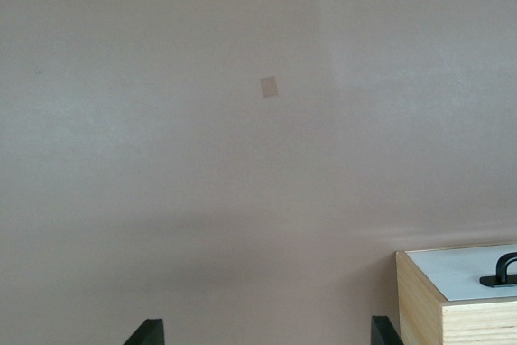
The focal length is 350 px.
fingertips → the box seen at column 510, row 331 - 12.7 in
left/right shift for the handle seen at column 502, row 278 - right by 10.0 in
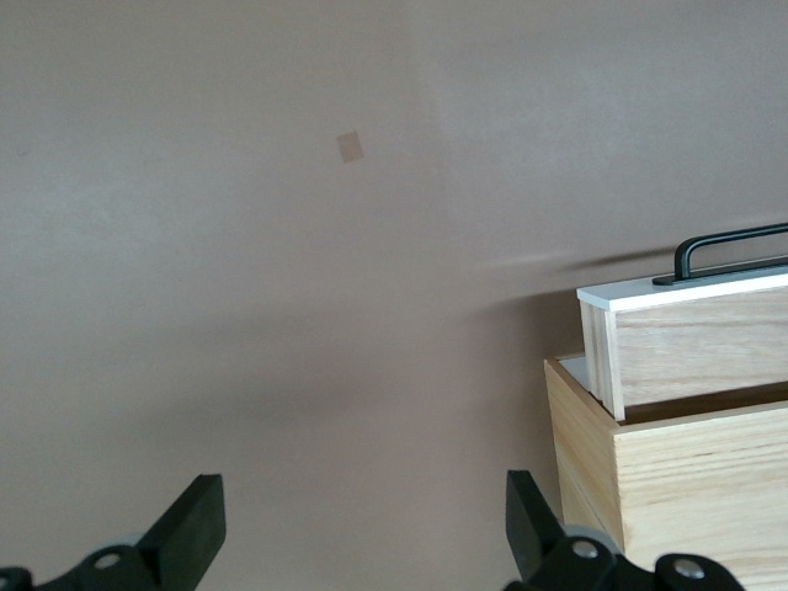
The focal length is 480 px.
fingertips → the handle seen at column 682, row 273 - 13.8 in
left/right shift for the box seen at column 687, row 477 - right by 9.2 in
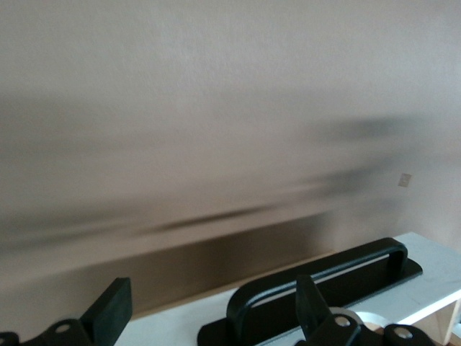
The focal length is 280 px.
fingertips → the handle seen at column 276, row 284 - 2.7 in
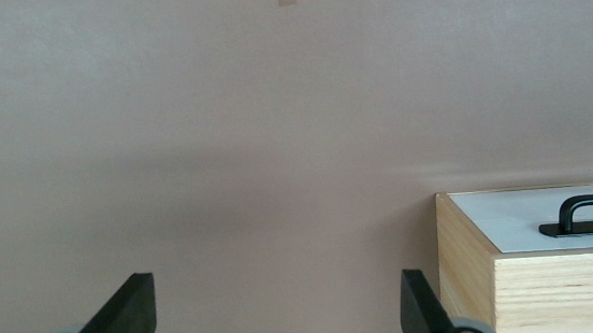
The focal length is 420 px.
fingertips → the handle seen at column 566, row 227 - 13.7 in
